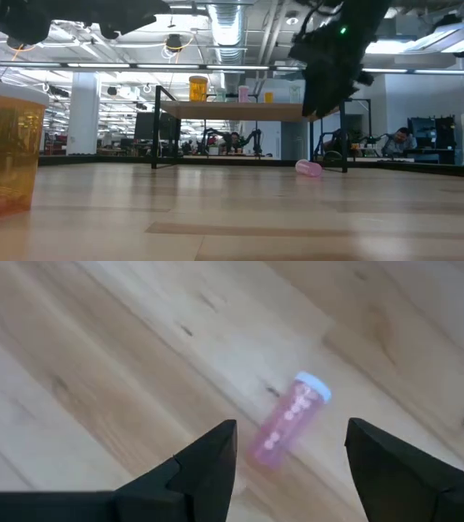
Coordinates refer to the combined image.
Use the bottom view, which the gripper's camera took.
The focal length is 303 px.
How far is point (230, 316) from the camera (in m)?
0.222
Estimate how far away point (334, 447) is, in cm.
20.7
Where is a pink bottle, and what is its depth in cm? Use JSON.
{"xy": [288, 418], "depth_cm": 20.9}
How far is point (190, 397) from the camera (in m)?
0.208
